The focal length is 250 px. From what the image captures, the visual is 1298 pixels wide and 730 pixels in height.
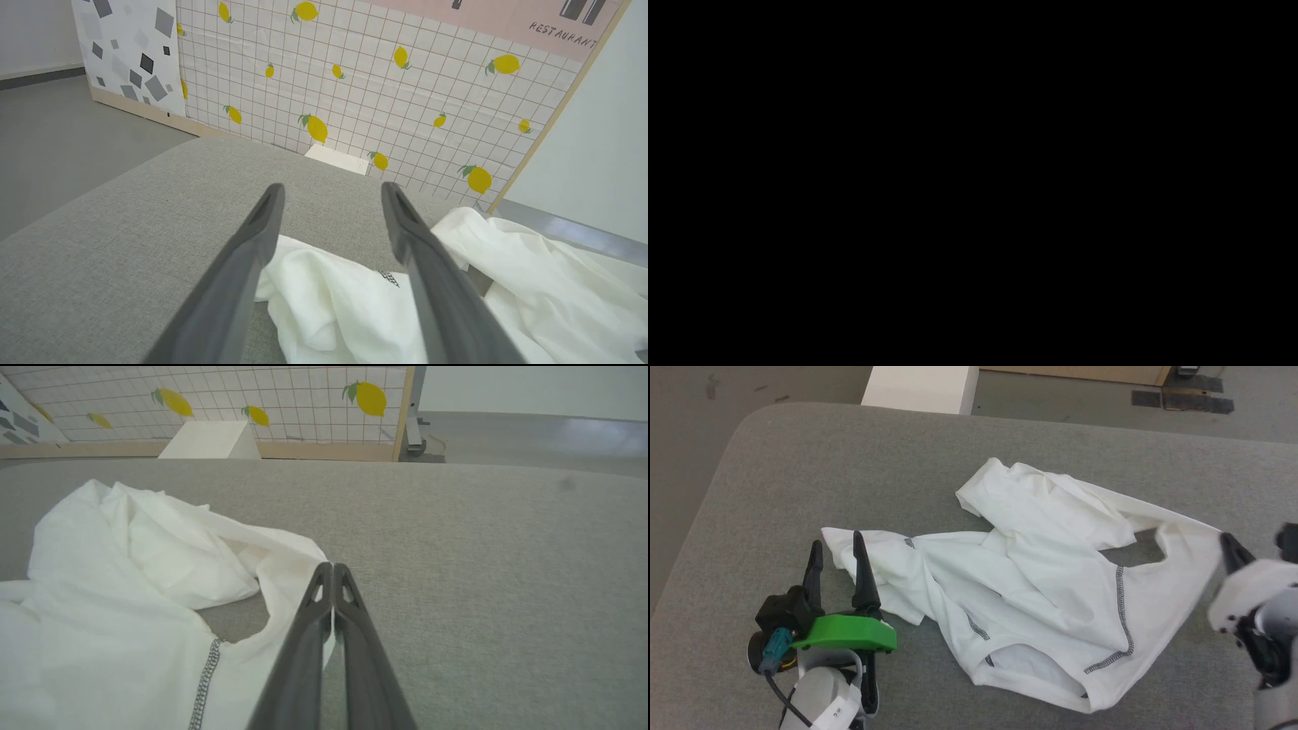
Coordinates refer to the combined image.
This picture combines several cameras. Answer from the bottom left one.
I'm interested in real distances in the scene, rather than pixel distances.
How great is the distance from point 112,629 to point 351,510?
0.706 ft

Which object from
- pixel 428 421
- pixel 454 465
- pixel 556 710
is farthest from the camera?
pixel 428 421

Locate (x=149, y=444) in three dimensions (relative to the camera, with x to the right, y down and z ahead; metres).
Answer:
(-0.652, -0.381, 0.911)

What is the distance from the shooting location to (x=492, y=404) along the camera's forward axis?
2.654 feet

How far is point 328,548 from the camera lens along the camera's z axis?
0.215 metres

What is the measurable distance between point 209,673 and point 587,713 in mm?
231

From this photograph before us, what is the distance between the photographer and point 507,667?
0.500 ft

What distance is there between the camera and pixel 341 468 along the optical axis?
11.37 inches

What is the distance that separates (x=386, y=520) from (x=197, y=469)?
23.9 centimetres

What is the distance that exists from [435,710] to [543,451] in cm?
104.9

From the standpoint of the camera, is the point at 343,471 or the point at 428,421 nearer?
the point at 343,471

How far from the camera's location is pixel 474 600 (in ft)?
0.588

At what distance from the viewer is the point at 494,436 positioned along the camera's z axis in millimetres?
873

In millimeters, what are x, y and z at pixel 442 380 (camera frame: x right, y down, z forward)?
(378, -528, 774)

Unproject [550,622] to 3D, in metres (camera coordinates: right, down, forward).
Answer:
(0.156, 0.052, 0.167)

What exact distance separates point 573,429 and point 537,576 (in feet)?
3.458

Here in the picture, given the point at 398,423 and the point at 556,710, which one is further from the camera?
the point at 398,423

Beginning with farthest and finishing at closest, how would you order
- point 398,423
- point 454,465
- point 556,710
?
point 398,423, point 454,465, point 556,710

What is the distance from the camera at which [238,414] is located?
76.7 cm

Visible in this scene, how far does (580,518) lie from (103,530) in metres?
0.426

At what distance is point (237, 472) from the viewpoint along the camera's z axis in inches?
11.66

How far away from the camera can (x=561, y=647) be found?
15.7 cm

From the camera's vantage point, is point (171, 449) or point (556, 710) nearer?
point (556, 710)
